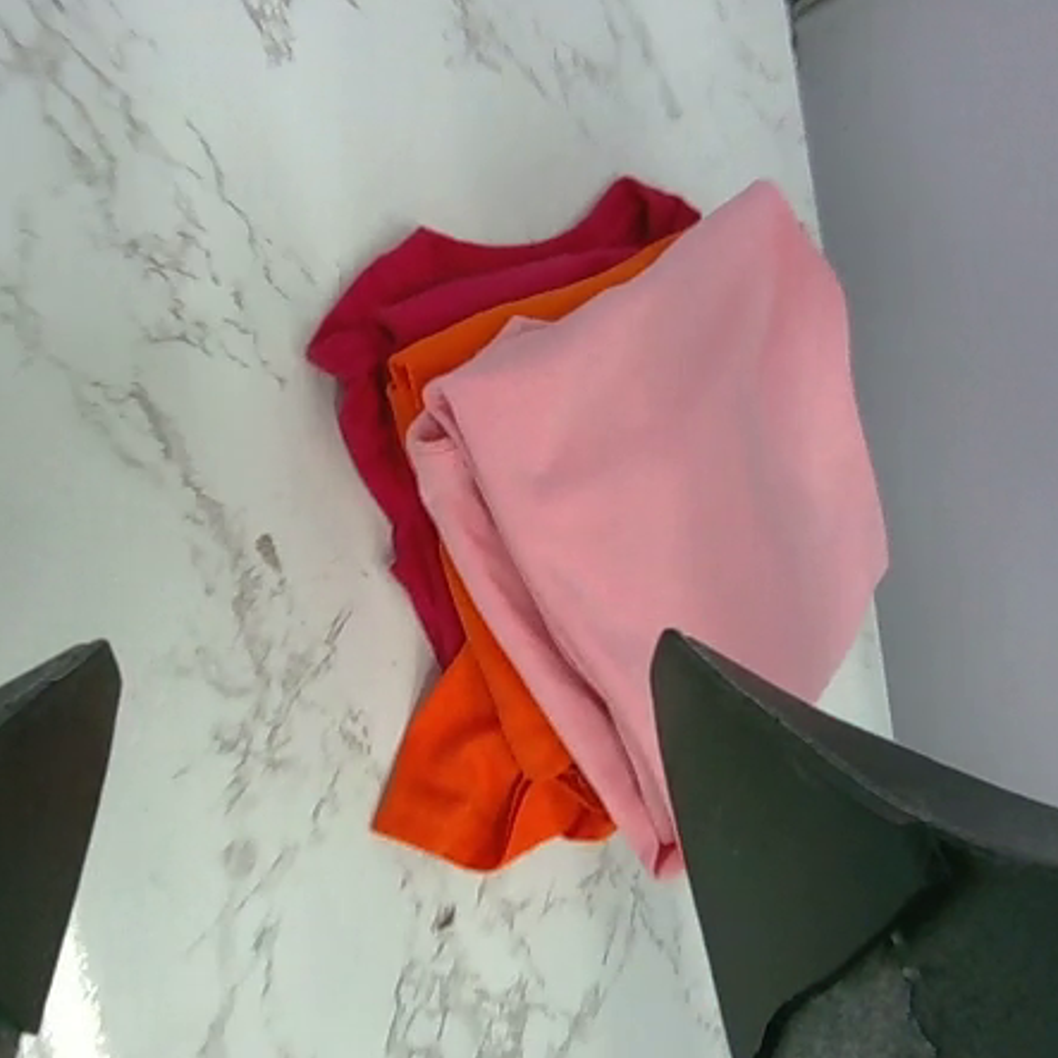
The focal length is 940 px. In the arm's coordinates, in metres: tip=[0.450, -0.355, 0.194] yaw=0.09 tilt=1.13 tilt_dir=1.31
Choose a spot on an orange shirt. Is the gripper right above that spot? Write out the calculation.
Orange shirt: pixel (486, 784)
Going straight down, the gripper lands at: (62, 672)
Error right in the picture: about 0.158 m
Error up in the picture: about -0.043 m
Picture right, in the arm's axes = (cos(yaw), sin(yaw)) = (cos(0.09), sin(0.09)) = (0.996, 0.090)
Picture up, in the arm's axes = (-sin(yaw), cos(yaw)) = (-0.090, 0.996)
Move = error right * picture right + error up * picture up = 0.158 * (0.996, 0.090) + (-0.043) * (-0.090, 0.996) = (0.161, -0.029) m
New position = tip + move = (0.450, -0.355) + (0.161, -0.029) = (0.611, -0.384) m
Length of the move = sqrt(0.161^2 + (-0.029)^2) = 0.164 m
Lined up (within 0.02 m)? 0.164 >= 0.02, so no
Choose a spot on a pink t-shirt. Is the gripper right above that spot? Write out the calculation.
Pink t-shirt: pixel (646, 466)
Going straight down, the gripper lands at: (62, 672)
Error right in the picture: about 0.183 m
Error up in the picture: about 0.074 m
Picture right, in the arm's axes = (cos(yaw), sin(yaw)) = (cos(0.09), sin(0.09)) = (0.996, 0.090)
Picture up, in the arm's axes = (-sin(yaw), cos(yaw)) = (-0.090, 0.996)
Move = error right * picture right + error up * picture up = 0.183 * (0.996, 0.090) + 0.074 * (-0.090, 0.996) = (0.176, 0.090) m
New position = tip + move = (0.450, -0.355) + (0.176, 0.090) = (0.626, -0.265) m
Length of the move = sqrt(0.176^2 + 0.090^2) = 0.198 m
Lined up (within 0.02 m)? 0.198 >= 0.02, so no
